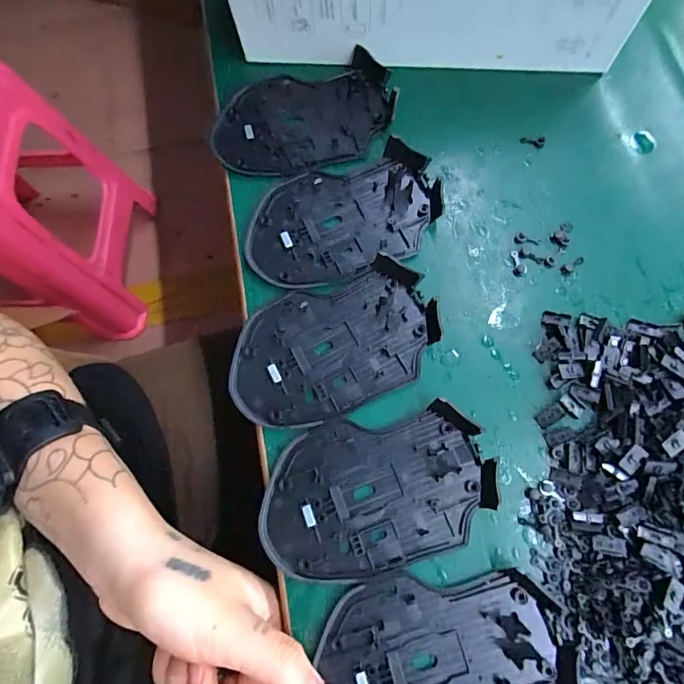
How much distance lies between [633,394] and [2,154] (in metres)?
0.843

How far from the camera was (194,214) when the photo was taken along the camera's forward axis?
108.6 centimetres

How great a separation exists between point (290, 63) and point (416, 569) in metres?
0.313

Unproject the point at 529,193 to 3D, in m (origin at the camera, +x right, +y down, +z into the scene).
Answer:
(0.112, -0.088, 0.260)

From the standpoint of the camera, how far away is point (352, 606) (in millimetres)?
206

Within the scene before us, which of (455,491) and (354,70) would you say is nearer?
(455,491)

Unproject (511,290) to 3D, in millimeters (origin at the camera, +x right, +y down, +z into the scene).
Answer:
(96, -29, 247)

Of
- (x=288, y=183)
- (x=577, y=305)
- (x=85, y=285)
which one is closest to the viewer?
(x=577, y=305)

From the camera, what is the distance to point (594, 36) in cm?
25.8

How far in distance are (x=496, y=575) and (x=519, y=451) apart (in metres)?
0.060

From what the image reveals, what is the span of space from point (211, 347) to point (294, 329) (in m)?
0.206

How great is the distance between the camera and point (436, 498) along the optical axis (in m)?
0.218

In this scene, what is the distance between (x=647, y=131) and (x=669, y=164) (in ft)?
0.080

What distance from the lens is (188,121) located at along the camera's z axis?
160.1cm

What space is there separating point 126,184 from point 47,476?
965 mm

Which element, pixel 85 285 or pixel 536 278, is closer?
pixel 536 278

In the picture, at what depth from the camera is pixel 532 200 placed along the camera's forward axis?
10.19 inches

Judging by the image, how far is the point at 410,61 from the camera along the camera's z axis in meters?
0.283

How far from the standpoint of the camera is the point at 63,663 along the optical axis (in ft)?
0.809

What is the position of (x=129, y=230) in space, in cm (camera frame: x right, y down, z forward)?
(-53.6, -28.2, 110.0)

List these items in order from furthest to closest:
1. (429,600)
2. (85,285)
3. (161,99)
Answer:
(161,99) → (85,285) → (429,600)

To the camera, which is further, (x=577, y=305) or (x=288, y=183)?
(x=288, y=183)

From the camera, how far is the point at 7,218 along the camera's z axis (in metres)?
0.699
